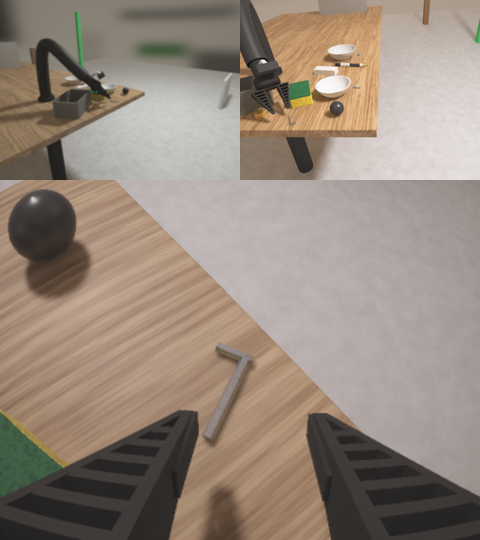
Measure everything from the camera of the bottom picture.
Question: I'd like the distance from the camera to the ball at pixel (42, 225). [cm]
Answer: 14.9

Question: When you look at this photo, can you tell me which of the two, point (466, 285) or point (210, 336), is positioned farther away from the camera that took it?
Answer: point (466, 285)

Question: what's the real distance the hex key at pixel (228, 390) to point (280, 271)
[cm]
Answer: 96.6

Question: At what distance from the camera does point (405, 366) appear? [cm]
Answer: 92.5

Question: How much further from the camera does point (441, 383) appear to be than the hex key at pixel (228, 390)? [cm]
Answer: 76.0

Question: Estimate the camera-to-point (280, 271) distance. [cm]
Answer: 105.6

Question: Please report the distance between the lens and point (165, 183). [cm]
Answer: 125.0

